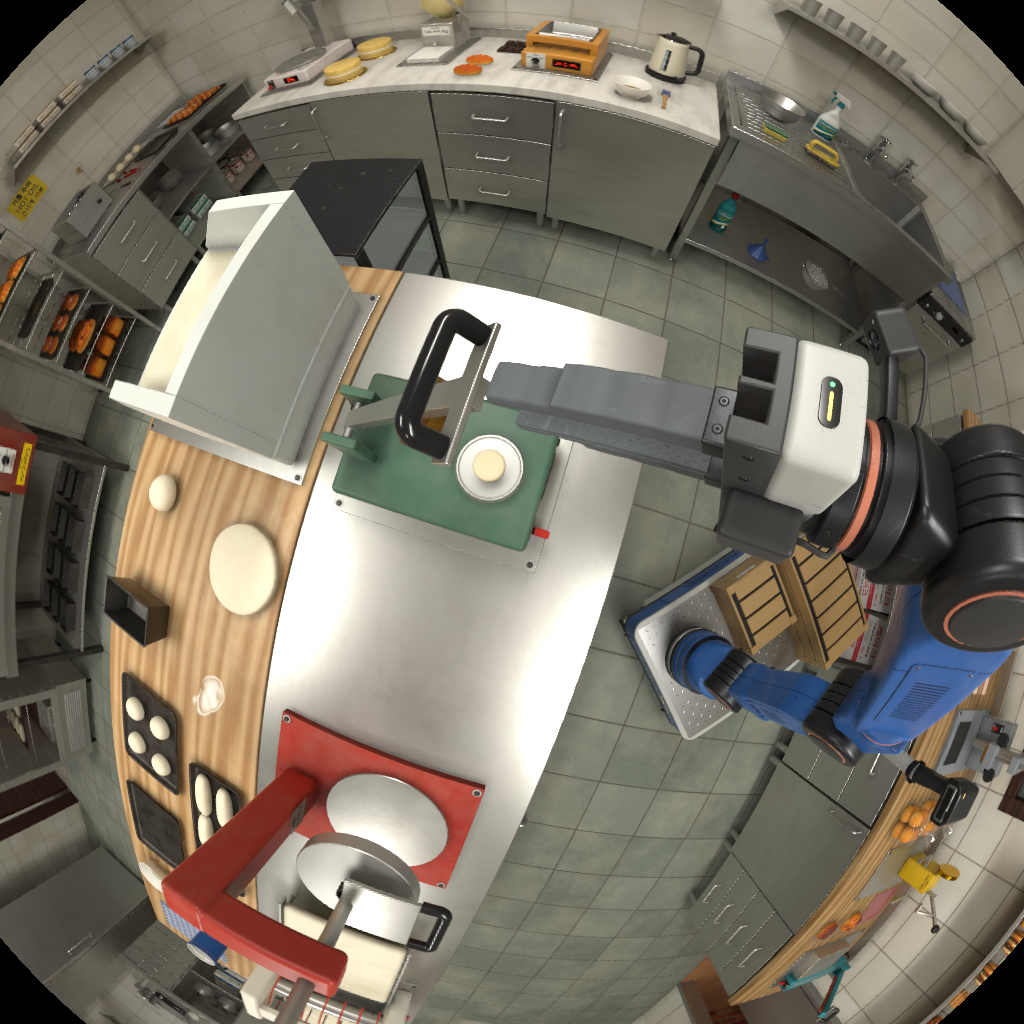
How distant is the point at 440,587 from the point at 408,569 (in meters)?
0.067

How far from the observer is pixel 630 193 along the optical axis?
49.68 inches

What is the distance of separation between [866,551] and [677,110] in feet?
5.603

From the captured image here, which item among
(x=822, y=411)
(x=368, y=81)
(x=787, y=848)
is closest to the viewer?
(x=822, y=411)

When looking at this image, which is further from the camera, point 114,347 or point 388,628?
point 114,347

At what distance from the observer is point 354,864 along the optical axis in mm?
431

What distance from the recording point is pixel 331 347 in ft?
2.303

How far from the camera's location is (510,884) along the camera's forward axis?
140.2 centimetres

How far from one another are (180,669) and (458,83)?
81.15 inches

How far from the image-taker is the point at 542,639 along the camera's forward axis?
0.695m

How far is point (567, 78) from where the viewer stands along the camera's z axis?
859 mm

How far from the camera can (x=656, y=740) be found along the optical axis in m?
1.475

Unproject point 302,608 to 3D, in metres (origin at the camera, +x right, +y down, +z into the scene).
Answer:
(-0.412, 0.190, 0.701)

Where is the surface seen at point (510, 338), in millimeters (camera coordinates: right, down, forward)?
(-3, -344, 746)

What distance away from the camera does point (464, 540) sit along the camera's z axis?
0.703 meters

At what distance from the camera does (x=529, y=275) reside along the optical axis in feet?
5.467

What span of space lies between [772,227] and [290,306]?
2402 mm

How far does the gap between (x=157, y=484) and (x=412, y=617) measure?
0.694 m

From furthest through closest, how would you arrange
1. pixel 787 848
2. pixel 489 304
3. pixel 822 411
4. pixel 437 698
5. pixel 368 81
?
pixel 787 848 → pixel 368 81 → pixel 489 304 → pixel 437 698 → pixel 822 411

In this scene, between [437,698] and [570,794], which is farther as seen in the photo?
[570,794]

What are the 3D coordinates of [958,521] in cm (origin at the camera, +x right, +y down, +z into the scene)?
(18.8, 0.4, 9.3)

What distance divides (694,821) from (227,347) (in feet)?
7.903

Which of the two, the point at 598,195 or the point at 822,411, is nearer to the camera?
the point at 822,411
